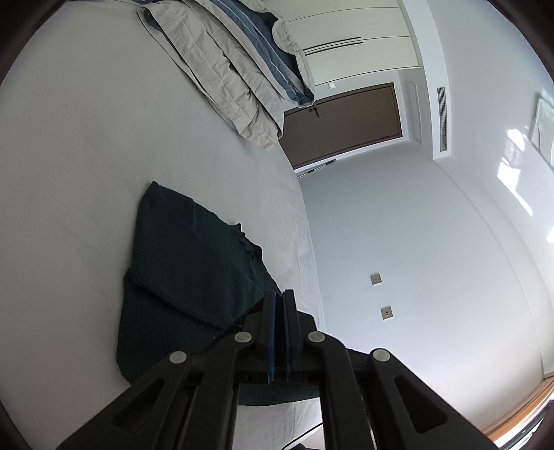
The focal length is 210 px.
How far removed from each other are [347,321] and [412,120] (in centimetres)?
277.4

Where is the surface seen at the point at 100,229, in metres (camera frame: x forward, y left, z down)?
(0.168, 0.187, -0.009)

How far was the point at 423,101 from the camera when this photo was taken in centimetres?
174.6

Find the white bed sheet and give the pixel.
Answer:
(87,138)

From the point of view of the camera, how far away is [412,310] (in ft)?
4.577

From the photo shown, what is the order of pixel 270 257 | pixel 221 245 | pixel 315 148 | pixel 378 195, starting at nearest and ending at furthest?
pixel 221 245 → pixel 270 257 → pixel 378 195 → pixel 315 148

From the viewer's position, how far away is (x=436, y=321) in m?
1.246

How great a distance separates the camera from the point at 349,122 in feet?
8.128

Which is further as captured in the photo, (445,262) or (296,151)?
(296,151)

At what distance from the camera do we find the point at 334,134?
2.638 metres

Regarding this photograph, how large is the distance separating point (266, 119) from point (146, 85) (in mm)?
454

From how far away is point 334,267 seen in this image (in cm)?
196.0

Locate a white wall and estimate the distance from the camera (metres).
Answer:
(415, 242), 1.715 metres

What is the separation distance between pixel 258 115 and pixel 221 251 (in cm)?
53.0

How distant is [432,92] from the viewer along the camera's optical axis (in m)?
1.520

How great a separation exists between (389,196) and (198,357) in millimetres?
2507

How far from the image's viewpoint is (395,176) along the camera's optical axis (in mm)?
2292

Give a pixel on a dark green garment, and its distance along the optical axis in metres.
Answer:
(187, 263), 0.271 metres

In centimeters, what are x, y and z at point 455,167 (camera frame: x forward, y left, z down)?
(192.5, -229.0, -91.0)

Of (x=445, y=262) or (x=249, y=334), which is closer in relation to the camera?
(x=249, y=334)
